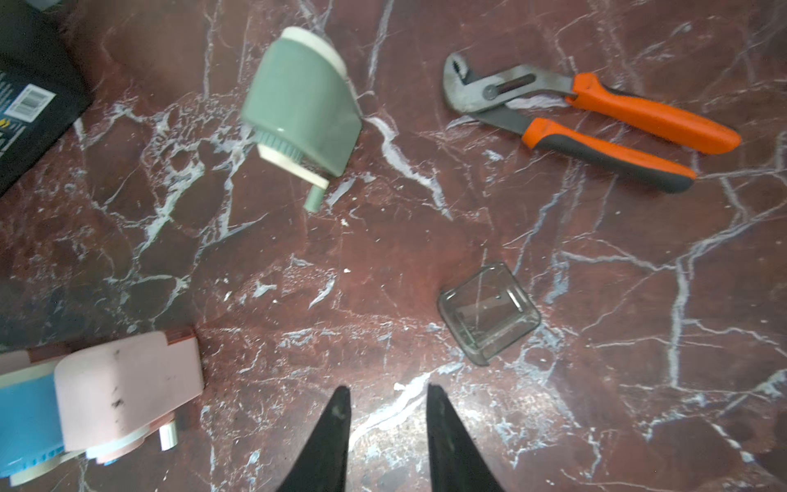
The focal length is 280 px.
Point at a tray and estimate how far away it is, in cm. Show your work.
Location: (490, 313)
Opposite edges: (453, 336), (521, 288)
Apparent size = √((521 − 453)² + (336 − 288)²) = 83 px
Real size ≈ 6.5 cm
Distance from the camera = focal length × real size / apparent size = 280 × 6.5 / 83 = 21.9 cm
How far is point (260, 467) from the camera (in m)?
0.25
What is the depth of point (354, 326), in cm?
24.2
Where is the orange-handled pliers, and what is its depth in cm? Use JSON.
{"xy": [625, 112], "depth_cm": 19.8}
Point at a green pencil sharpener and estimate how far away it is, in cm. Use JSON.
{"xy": [298, 106], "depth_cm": 17.6}
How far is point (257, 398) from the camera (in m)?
0.26
